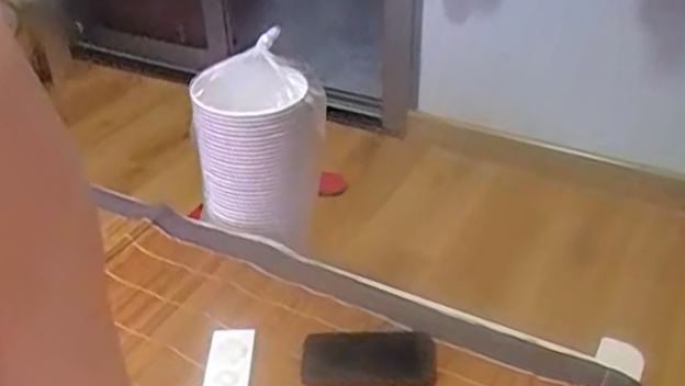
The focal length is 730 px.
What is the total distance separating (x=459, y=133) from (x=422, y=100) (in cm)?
102.1

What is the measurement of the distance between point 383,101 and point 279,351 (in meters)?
1.41

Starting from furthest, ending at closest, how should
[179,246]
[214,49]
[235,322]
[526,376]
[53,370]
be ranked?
[214,49] > [179,246] > [235,322] > [526,376] > [53,370]

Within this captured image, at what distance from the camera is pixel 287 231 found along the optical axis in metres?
1.10

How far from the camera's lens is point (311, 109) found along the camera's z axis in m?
1.06

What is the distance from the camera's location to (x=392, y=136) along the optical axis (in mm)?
2060

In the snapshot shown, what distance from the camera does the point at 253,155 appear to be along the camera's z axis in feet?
3.43

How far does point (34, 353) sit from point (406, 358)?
1.975ft

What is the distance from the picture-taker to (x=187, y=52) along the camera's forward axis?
2499mm

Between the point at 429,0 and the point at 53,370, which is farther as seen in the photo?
the point at 429,0

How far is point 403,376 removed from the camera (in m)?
0.79

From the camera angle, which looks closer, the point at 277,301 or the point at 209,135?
the point at 277,301

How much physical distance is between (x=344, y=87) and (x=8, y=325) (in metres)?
2.13

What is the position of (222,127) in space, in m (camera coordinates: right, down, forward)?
(-0.167, -0.091, 1.013)

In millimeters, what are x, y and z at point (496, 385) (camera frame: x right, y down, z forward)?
(165, 206, 777)

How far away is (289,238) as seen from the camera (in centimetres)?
109.3

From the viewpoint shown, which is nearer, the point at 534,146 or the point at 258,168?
the point at 258,168

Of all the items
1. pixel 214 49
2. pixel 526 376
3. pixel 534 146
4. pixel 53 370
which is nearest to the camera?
pixel 53 370

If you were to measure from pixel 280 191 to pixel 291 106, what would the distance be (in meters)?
0.13

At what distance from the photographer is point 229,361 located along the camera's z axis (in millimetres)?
824

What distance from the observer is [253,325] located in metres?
0.89

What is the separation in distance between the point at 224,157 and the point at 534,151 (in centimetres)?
81.4

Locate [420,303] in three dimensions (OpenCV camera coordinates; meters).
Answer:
(0.102, 0.143, 0.943)
